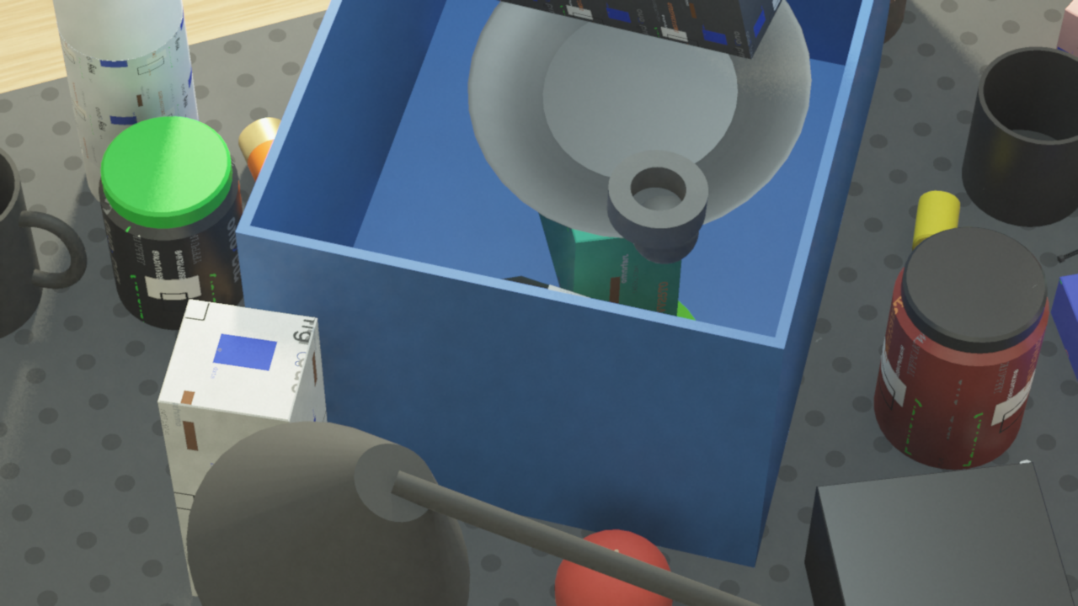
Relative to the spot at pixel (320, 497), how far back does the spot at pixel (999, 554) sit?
0.8 ft farther.
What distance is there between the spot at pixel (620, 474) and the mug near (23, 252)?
It's about 1.3 ft.
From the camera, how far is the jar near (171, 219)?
5.4 ft from the camera.
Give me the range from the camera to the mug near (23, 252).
I'd estimate 5.6 ft.
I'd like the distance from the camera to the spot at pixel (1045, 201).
Roughly 5.8 ft from the viewpoint.
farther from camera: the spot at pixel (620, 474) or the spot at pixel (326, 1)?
Farther: the spot at pixel (326, 1)
